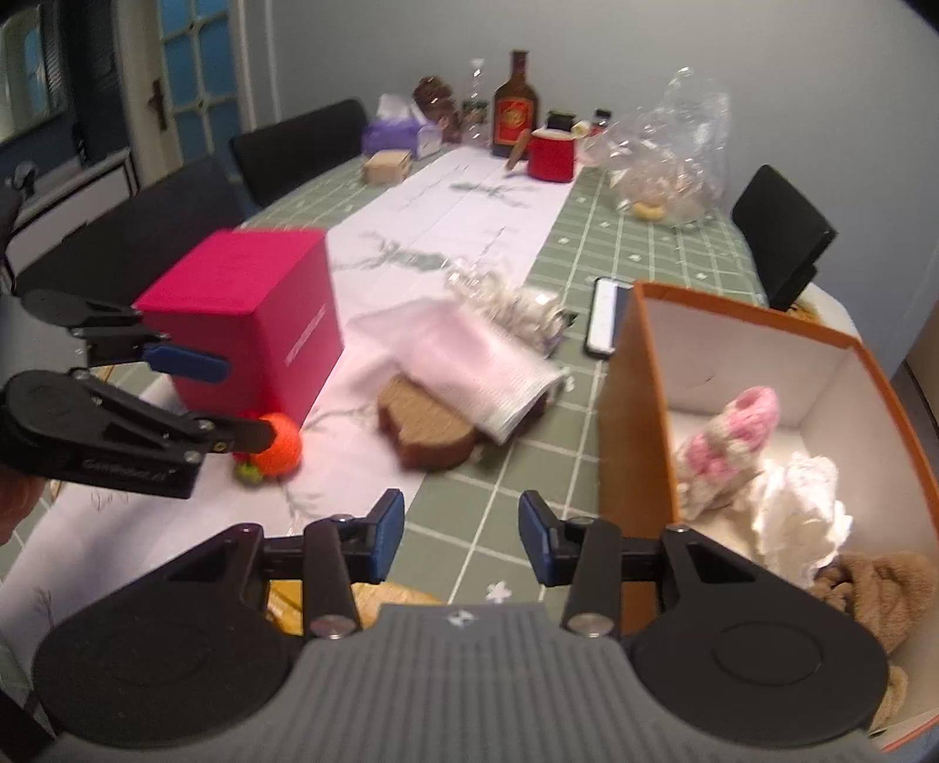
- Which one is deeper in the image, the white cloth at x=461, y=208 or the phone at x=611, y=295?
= white cloth
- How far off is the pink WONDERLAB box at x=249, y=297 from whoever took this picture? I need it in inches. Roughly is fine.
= 10
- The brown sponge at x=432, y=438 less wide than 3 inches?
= yep
